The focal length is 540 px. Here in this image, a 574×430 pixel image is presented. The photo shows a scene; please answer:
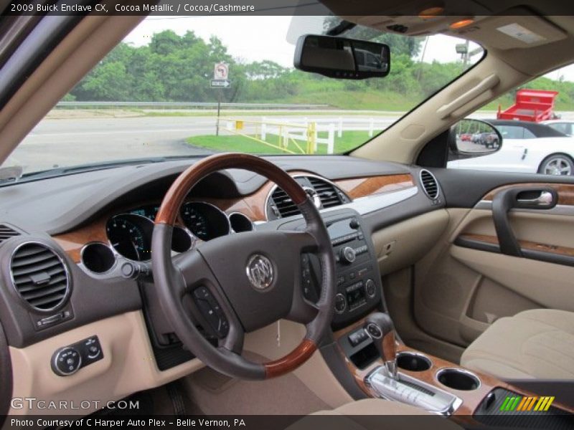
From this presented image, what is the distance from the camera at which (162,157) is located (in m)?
2.46

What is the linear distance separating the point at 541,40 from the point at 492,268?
4.14 feet

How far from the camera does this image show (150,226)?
1777 mm

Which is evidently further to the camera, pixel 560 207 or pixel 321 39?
pixel 560 207

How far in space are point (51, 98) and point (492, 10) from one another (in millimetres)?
1764

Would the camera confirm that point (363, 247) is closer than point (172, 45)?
No

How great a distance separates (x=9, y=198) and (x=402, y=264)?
7.00ft

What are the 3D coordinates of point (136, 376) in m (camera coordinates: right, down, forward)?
(-0.48, 0.52, 1.74)

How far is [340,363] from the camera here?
2.17m

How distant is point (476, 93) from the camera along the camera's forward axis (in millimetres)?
2969

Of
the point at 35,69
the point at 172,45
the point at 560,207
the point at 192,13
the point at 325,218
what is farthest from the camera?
the point at 560,207

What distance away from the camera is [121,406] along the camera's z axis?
6.98ft

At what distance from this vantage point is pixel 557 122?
5.45m

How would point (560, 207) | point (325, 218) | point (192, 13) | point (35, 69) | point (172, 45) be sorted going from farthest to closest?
1. point (560, 207)
2. point (325, 218)
3. point (172, 45)
4. point (192, 13)
5. point (35, 69)

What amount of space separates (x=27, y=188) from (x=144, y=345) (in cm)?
73

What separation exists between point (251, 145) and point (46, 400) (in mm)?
1410

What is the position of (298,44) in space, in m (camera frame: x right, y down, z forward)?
(0.05, -0.67, 2.12)

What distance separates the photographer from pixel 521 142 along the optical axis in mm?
4773

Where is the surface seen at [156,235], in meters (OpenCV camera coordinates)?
(-0.33, 0.05, 1.35)

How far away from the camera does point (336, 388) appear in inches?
84.3

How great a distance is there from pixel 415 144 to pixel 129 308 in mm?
2271

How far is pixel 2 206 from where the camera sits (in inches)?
68.7

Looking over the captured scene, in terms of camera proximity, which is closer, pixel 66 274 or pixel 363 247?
pixel 66 274
